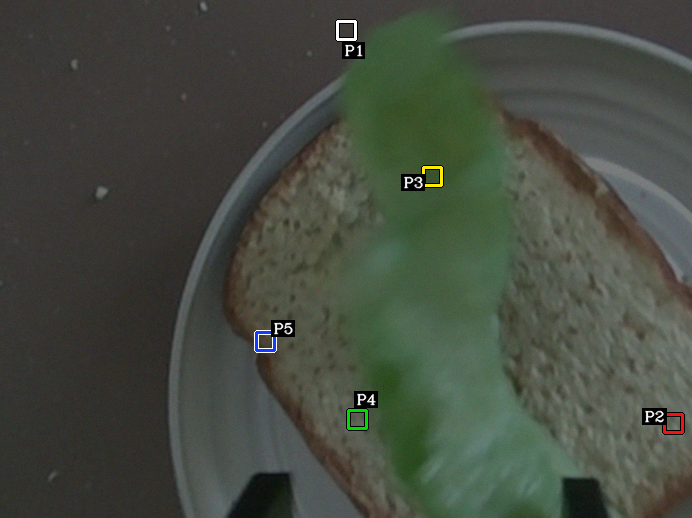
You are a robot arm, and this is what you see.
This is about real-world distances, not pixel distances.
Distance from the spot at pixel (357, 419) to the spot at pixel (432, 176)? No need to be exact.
8 cm
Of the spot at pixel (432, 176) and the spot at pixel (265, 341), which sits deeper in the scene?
the spot at pixel (265, 341)
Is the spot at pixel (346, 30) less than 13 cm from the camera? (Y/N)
N
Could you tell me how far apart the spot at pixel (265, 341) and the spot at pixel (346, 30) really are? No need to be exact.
11 cm
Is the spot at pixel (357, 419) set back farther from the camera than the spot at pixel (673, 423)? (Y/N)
Y
